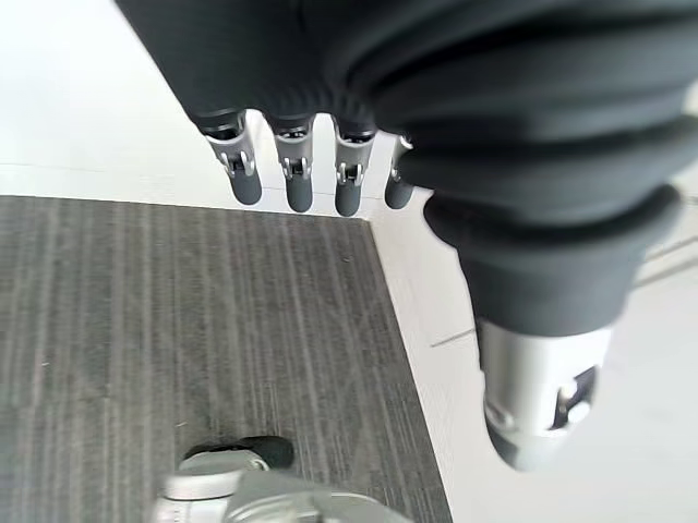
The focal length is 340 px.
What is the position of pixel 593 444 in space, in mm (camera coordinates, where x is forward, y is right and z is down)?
(461, 324, 224)

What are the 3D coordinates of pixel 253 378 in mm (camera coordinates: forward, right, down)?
(660, -202, 191)

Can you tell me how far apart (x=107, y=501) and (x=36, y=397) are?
0.637ft

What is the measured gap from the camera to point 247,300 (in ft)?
2.348

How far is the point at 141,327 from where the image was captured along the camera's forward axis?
2.015 feet

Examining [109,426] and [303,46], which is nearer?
[303,46]

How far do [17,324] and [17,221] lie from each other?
193mm

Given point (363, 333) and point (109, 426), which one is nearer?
point (109, 426)

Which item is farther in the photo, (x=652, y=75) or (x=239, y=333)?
(x=239, y=333)

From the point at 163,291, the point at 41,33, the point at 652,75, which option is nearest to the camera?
the point at 652,75

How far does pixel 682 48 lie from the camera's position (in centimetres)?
3.8

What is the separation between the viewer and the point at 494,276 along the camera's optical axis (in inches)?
2.42

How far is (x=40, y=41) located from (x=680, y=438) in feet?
3.028

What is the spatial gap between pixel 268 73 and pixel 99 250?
0.733 meters

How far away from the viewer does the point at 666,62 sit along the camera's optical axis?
38 mm

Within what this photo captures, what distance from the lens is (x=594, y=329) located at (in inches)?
2.40

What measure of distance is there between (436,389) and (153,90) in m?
0.765

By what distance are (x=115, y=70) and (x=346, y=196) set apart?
53.4cm

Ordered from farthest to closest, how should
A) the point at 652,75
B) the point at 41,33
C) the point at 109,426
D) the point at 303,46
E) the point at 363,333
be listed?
the point at 363,333
the point at 109,426
the point at 41,33
the point at 303,46
the point at 652,75

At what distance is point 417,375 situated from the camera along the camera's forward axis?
803 millimetres

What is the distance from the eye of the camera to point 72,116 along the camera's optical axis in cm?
53.3

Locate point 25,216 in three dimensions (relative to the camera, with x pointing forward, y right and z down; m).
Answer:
(0.603, -0.598, -0.117)

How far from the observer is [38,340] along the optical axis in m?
0.543
